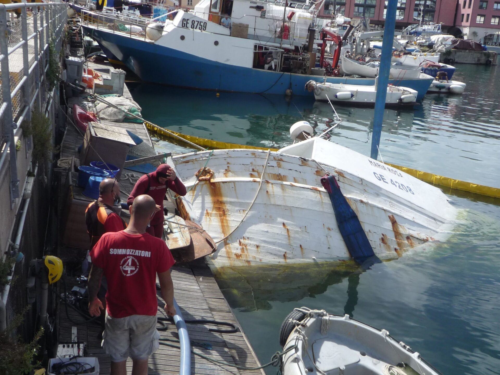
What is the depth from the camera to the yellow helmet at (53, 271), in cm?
410.9
